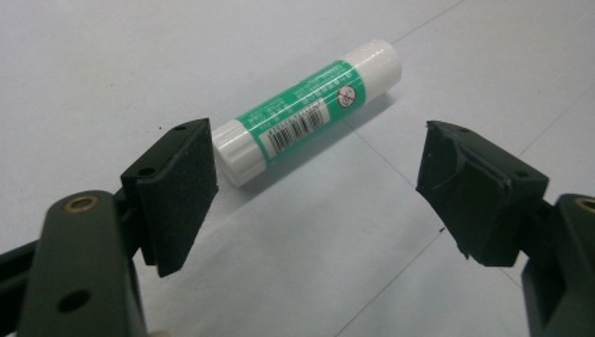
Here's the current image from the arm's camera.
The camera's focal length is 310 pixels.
Query: Tell me whether the point at (253, 73) is closer to the camera than the point at (472, 230).
Result: Nope.
Query: Tell me whether the point at (347, 298) is closer to the camera than the point at (563, 226).
Result: Nope.
Query: Tell me whether the point at (337, 103) is closer to the camera than the point at (376, 106).
Result: Yep.
Query: Could you tell me how far apart the point at (91, 201) and the point at (376, 106) really are? Give it in mm. Number only.
Result: 133
Query: Compute the depth of the point at (91, 201) in camera coordinates. Give it in mm. Number only.
Result: 72
Query: What is the Euclidean distance between the point at (337, 103) and the point at (347, 298)? Give it in mm. Number only.
Result: 80
